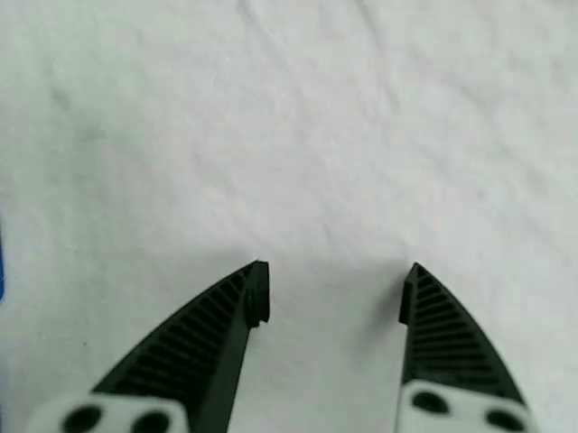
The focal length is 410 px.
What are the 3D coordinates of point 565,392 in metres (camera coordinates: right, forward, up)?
(0.083, 0.122, -0.053)

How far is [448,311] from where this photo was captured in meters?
0.103

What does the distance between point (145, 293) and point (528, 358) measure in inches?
5.08

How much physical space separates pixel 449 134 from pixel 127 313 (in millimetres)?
130

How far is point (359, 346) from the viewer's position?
0.136 meters

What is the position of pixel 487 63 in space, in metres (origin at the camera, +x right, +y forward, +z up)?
(0.067, 0.137, 0.051)

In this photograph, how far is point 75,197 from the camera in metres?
0.157

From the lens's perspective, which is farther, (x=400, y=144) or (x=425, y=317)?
(x=400, y=144)

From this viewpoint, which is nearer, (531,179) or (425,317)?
(425,317)

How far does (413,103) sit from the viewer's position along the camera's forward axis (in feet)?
0.462

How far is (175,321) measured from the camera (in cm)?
9.9

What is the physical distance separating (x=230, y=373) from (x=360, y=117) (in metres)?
0.094

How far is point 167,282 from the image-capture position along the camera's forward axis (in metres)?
0.148

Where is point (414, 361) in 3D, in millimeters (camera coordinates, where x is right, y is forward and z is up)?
(27, 88, -31)

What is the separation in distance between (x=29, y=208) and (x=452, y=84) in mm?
164

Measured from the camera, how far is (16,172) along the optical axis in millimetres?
162

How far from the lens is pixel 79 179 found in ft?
0.516

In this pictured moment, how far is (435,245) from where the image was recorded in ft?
0.443

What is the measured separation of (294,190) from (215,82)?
0.168 feet

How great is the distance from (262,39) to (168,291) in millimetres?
99
